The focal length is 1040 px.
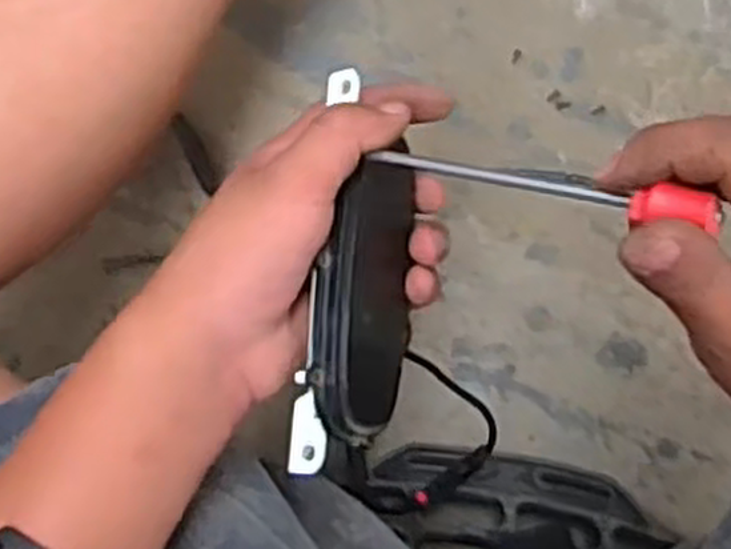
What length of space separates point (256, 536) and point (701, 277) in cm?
21.7

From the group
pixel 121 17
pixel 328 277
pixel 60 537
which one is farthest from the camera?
pixel 121 17

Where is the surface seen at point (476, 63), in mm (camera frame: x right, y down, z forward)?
(65, -124, 610)

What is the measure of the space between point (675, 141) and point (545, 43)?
312 mm

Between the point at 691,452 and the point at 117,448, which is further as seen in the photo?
the point at 691,452

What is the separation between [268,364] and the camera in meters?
0.390

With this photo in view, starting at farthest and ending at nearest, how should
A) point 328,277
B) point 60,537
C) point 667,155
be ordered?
point 328,277, point 60,537, point 667,155

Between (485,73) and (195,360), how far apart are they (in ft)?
1.017

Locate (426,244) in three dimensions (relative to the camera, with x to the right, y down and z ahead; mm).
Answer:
(25, -12, 423)

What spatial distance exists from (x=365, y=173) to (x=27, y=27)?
15.3 cm

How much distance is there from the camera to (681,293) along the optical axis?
312mm

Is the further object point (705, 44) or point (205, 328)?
point (705, 44)

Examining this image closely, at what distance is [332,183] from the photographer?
38.3 centimetres

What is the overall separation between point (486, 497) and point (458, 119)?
0.735 feet

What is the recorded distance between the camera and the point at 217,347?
0.376 meters

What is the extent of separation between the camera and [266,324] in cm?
38.3

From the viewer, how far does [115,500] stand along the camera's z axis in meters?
0.362

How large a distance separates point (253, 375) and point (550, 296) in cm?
28.3

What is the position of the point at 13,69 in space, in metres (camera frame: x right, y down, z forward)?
(-0.143, -0.083, 0.420)

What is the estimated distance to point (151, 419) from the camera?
14.46 inches

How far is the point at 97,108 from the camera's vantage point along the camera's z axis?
0.436m

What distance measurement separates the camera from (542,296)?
0.624 meters
